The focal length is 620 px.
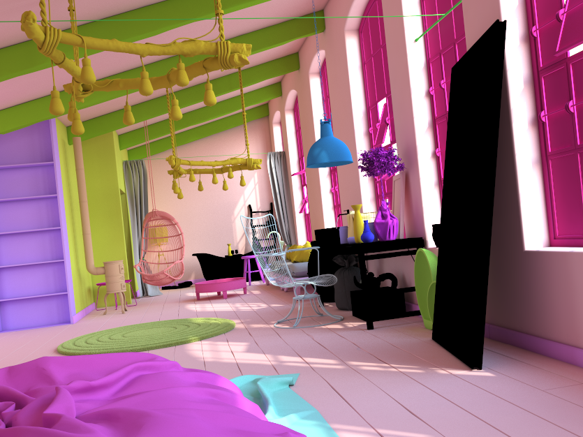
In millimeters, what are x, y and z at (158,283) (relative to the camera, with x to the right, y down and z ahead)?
(-2275, 1111, 10705)

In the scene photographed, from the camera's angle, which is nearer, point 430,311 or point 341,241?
point 430,311

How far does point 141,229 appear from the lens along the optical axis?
12.7m

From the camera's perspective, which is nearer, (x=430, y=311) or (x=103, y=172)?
(x=430, y=311)

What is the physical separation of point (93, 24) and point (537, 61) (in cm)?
442

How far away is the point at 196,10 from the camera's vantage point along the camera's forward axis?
662 centimetres

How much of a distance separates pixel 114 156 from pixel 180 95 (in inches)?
69.6

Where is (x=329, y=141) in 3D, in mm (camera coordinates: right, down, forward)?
(410, -834, 6713)

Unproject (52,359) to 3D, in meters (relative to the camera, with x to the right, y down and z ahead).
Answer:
(-1.18, 0.70, 3.10)

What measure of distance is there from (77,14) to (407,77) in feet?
10.7

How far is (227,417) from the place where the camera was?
2418 mm

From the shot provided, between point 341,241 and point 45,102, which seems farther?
point 45,102

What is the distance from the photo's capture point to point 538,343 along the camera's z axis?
161 inches

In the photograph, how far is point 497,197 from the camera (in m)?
4.52

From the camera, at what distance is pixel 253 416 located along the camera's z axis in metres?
2.62

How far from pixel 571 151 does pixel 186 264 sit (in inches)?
457

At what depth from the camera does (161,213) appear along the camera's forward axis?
1091 centimetres

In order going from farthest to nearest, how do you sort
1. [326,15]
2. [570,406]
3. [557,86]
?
[326,15] → [557,86] → [570,406]

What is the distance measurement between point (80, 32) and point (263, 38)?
3.02m

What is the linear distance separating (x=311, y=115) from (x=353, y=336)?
5.61m

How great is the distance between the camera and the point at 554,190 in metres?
4.18

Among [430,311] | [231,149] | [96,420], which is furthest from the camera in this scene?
[231,149]

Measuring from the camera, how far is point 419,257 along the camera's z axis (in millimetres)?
5626
